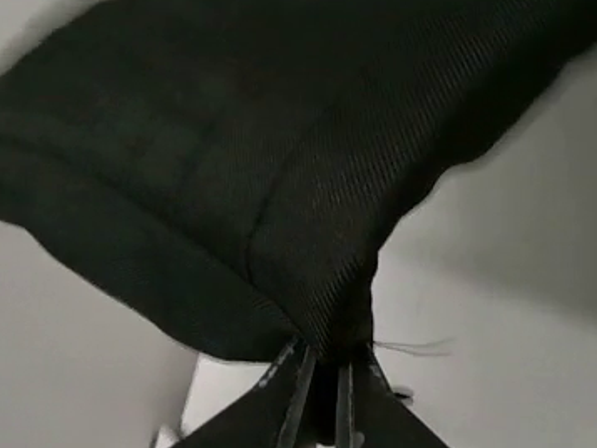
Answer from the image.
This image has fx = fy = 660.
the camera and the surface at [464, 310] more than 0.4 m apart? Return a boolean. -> true
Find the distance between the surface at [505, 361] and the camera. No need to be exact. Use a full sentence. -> The distance between the lens and the surface at [505, 361] is 55 cm.
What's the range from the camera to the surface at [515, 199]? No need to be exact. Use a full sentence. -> The z-distance from the camera to the surface at [515, 199] is 59 cm.
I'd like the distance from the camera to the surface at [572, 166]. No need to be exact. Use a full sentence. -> In this image, the depth of the surface at [572, 166] is roughly 55 cm.
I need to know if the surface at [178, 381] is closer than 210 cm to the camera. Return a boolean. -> true
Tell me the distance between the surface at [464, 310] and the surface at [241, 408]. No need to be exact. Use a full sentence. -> In the real scene, the surface at [464, 310] and the surface at [241, 408] are separated by 53 cm, point to point.
